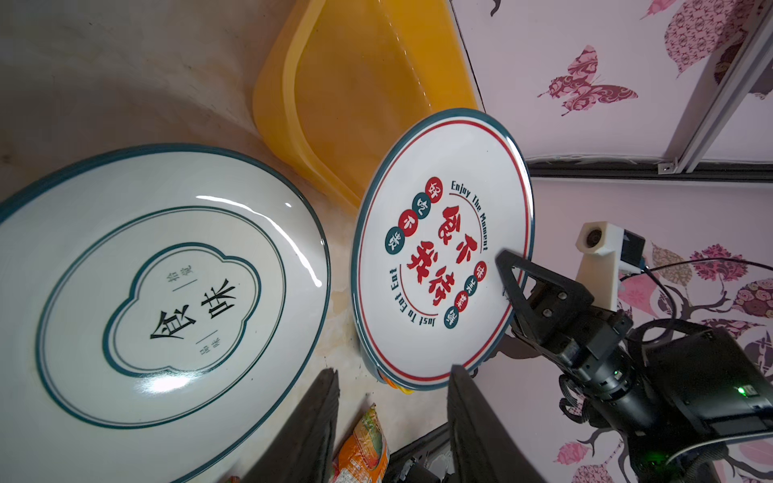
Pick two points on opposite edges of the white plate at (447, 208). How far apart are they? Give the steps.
Physical size ≈ 18.8 cm
Edge pixels: (394, 381), (486, 114)
Size in the image = √((486 - 394)² + (381 - 114)²) = 282 px
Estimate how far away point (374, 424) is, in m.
0.371
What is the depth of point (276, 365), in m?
0.233
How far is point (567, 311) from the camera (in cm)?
24.3
